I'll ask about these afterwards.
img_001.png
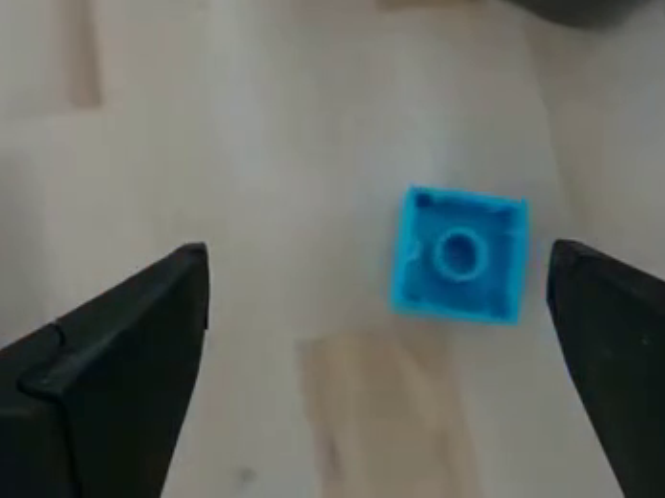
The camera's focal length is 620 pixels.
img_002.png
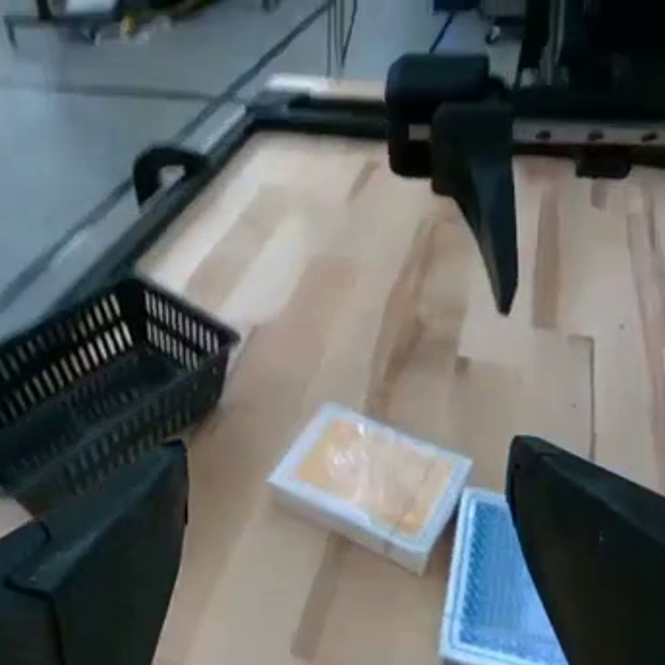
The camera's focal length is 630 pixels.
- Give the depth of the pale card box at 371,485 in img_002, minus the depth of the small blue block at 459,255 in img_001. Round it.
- 17 centimeters
